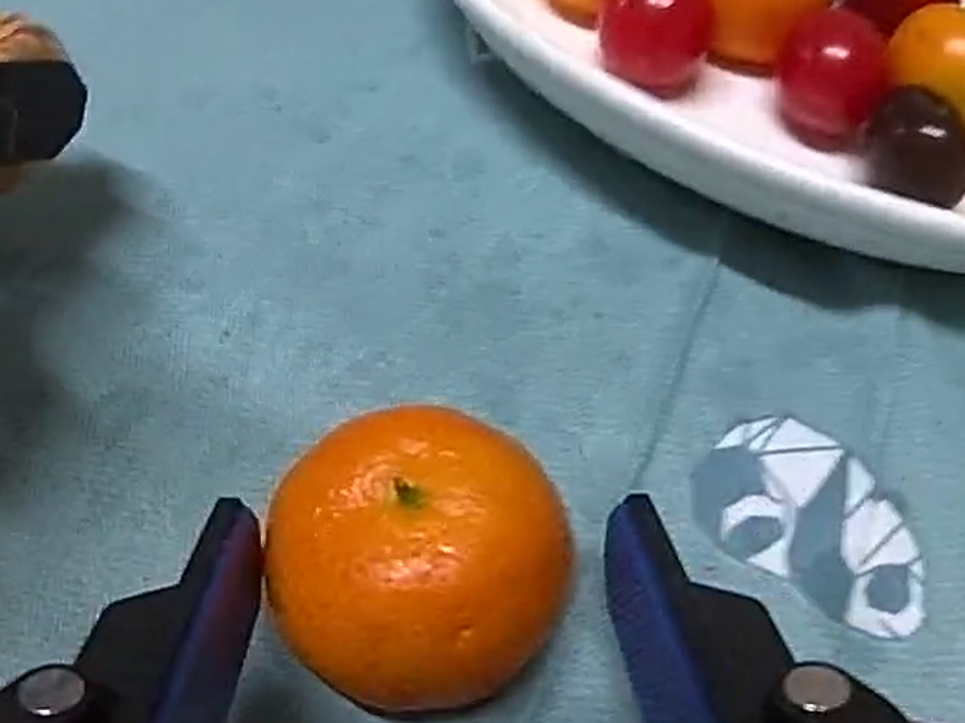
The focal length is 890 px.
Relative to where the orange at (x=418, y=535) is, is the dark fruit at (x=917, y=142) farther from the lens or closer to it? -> farther
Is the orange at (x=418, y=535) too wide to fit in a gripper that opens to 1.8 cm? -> Yes.
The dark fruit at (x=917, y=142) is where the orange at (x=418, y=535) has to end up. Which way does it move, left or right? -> right
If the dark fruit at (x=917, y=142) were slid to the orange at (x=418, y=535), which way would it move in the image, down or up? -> down
